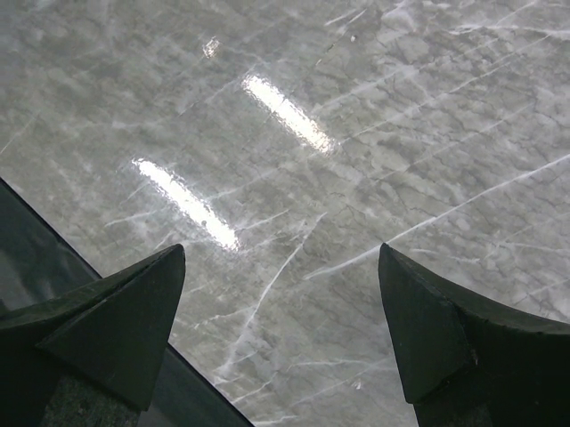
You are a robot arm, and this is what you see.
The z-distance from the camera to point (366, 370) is 24 cm.
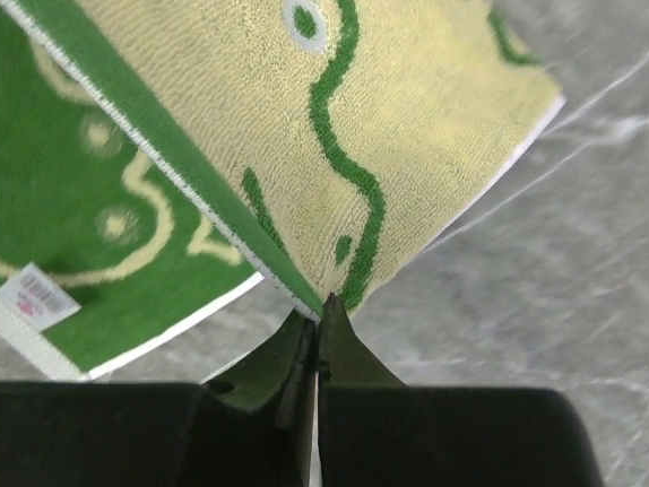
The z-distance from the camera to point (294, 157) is 14 cm.
